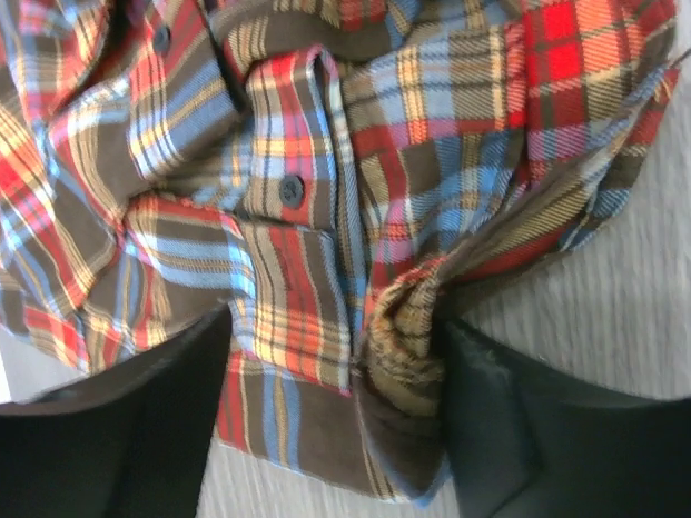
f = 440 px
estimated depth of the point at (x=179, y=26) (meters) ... 0.171
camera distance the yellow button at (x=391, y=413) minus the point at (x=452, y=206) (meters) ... Not visible.
